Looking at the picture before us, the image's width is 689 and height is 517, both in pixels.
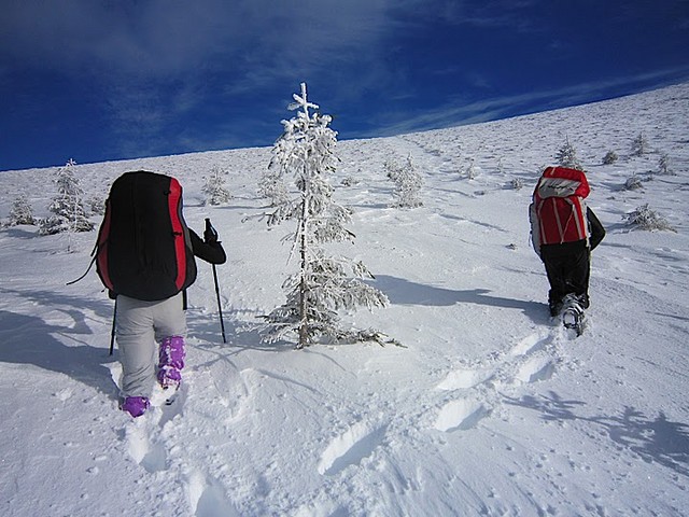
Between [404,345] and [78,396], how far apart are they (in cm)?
299

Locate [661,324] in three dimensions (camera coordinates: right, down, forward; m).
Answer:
(3.88, 0.81, 4.46)

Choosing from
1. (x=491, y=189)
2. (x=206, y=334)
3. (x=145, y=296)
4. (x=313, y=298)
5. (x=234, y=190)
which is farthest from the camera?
(x=234, y=190)

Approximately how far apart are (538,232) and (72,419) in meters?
5.46

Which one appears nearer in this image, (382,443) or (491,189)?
(382,443)

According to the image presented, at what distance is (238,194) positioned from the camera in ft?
55.5

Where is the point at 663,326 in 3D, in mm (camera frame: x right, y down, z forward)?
(3857, 826, 4402)

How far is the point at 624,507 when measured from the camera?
6.80 ft

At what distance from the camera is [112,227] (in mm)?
2771

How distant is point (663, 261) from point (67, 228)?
50.5 ft

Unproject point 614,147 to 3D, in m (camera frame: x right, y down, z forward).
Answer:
(16.26, -6.72, 21.97)

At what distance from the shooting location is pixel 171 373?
10.3 feet

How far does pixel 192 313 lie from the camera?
4.92m

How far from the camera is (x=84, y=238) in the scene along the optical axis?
9.98 metres

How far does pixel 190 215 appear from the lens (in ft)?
40.1

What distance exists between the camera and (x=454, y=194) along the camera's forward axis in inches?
586

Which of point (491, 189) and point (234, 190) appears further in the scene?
point (234, 190)

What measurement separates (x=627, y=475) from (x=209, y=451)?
2706 millimetres

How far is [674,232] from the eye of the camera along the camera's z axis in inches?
336

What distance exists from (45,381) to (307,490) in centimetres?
243

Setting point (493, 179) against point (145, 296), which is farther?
point (493, 179)

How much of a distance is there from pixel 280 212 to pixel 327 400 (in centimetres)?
166

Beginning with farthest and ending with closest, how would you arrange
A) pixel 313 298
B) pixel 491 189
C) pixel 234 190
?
pixel 234 190, pixel 491 189, pixel 313 298
